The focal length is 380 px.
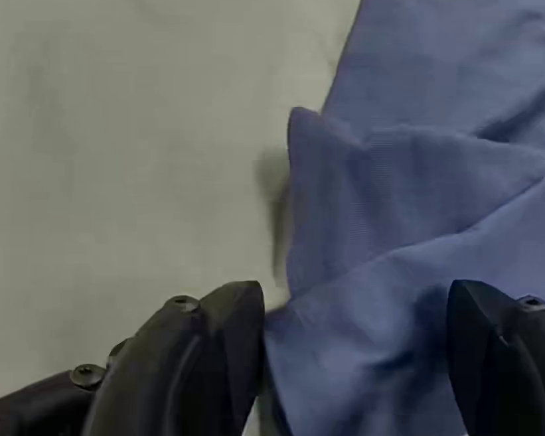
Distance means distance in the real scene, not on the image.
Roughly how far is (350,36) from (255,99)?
0.069 meters

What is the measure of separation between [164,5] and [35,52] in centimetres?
7.7

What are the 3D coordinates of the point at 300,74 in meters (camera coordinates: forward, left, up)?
(0.167, -0.012, 0.067)

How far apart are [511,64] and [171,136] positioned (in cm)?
18.5

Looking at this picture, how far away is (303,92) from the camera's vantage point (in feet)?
0.535

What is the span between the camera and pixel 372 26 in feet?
0.596

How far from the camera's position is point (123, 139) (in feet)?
0.489

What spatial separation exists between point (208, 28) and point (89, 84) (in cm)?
6.7

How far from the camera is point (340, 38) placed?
18.1cm

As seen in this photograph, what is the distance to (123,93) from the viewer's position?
158 mm

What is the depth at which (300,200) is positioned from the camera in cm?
15.0

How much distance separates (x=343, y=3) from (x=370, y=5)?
1.7 centimetres

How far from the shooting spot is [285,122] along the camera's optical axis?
15.6cm

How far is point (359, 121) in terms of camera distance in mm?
164

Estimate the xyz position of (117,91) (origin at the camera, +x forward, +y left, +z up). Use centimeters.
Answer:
(15.8, 7.2, 5.3)

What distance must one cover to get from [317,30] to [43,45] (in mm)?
152

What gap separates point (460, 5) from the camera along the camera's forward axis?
0.192 meters

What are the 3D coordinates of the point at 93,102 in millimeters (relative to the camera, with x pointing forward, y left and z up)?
(156, 83, 47)
